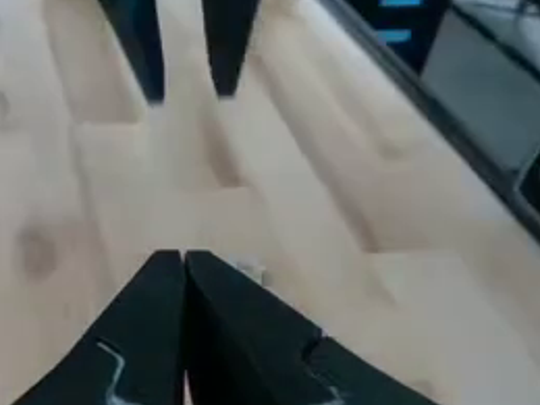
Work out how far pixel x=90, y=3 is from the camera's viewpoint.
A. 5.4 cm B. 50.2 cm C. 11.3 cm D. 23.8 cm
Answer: B.
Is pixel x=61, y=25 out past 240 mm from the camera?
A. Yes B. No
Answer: A.
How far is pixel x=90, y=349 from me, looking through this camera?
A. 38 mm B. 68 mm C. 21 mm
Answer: B.
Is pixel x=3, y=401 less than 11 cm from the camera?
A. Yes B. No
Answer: B.
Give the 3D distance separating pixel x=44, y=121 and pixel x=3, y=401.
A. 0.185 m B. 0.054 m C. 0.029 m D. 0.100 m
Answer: A.
